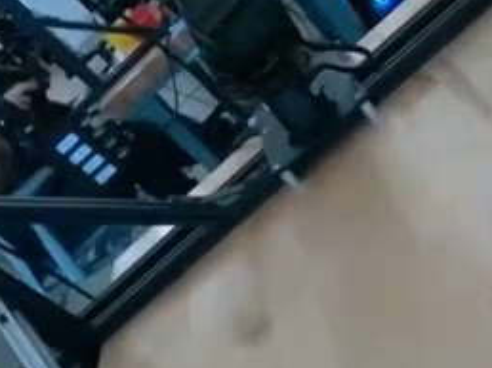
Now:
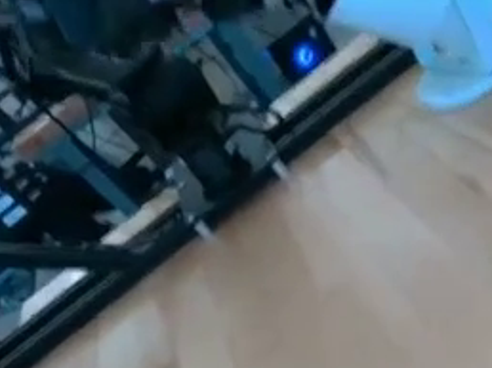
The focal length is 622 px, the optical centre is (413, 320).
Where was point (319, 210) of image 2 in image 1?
[414, 153]
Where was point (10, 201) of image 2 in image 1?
[100, 160]
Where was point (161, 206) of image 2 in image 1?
[245, 157]
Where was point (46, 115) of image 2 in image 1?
[131, 72]
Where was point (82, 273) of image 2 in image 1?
[170, 228]
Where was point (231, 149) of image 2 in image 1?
[316, 91]
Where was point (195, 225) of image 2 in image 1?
[281, 175]
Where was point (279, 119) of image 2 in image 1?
[366, 55]
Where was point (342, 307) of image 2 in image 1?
[446, 260]
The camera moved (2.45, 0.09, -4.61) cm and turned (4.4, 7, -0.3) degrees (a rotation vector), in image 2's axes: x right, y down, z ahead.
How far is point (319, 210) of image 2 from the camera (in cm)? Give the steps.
In image 1: (414, 153)
Lens distortion: small
With the camera's turn undone = (414, 153) rotated by (-4.4, -7, 0.3) degrees = (339, 202)
Disparity in x = 339 - 319 = 20 px
Pixels from centre = 339 - 413 = -74 px
Depth = (focal length * move right - pixels from centre * move ahead) / disparity = (622 * 2.45 - (-74) * (-4.61)) / 20 = (1523.9 - 341.14) / 20 = 1182.76 / 20 = 59.1 cm
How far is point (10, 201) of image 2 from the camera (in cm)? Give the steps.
In image 1: (100, 160)
Lens distortion: small
With the camera's turn undone = (100, 160) rotated by (-4.4, -7, 0.3) degrees = (5, 198)
Disparity in x = 5 - 10 = -5 px, too small to triangulate
Depth ~ 183.1 cm
